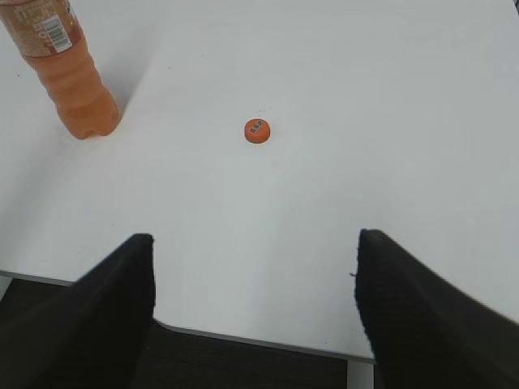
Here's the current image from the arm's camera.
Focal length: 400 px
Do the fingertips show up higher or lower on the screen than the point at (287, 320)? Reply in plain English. The fingertips are higher in the image.
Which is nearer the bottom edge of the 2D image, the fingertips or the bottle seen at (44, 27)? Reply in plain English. The fingertips are closer to the bottom edge than the bottle seen at (44, 27).
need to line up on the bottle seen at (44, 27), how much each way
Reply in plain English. The lateral and vertical move bringing the gripper in line with the bottle is 184 mm left and 49 mm up.
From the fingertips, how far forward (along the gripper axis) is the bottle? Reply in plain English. The approach-axis offset between the TCP and the bottle is 285 mm.
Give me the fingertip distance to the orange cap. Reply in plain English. The orange cap lies roughly 336 mm from the fingertips.
